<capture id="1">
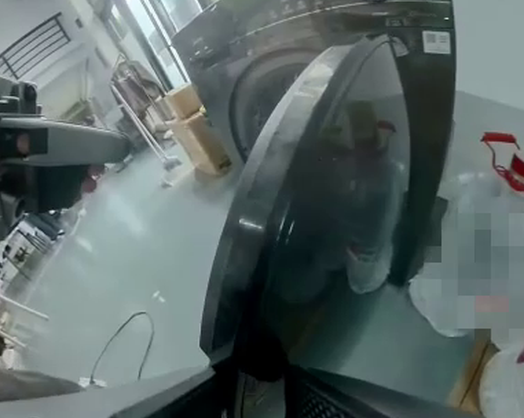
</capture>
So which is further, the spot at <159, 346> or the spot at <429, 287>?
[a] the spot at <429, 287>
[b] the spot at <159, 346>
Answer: [b]
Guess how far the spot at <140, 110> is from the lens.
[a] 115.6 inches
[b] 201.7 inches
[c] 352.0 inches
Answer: [a]
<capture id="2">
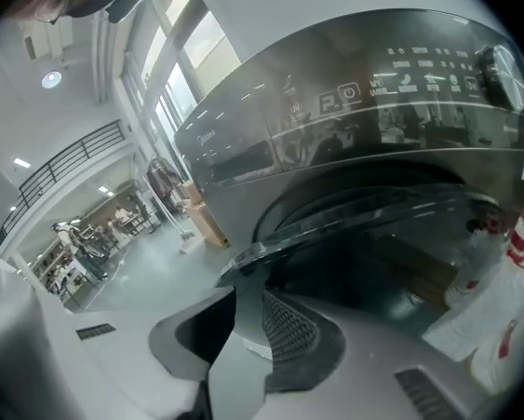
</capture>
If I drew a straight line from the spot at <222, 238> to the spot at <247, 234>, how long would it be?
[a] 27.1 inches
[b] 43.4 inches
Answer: [b]
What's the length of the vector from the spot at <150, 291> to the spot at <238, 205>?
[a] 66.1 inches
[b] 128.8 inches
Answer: [a]
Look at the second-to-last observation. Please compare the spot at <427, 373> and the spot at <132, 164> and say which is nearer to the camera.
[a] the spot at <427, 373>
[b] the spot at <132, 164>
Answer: [a]
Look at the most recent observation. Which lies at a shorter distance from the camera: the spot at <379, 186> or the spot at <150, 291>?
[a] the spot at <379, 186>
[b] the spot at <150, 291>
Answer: [a]
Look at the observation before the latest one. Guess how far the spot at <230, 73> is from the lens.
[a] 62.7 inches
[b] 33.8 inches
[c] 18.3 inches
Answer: [c]
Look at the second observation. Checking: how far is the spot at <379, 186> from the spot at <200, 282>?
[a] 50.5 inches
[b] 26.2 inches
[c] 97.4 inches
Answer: [a]
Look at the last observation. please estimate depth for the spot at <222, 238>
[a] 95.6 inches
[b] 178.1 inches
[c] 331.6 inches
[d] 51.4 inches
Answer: [d]
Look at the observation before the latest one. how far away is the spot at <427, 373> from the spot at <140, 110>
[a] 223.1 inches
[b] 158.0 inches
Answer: [b]
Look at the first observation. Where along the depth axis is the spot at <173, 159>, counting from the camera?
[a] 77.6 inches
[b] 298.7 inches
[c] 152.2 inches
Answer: [a]
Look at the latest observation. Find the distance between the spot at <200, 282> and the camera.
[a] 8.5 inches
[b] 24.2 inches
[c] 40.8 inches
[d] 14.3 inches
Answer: [c]
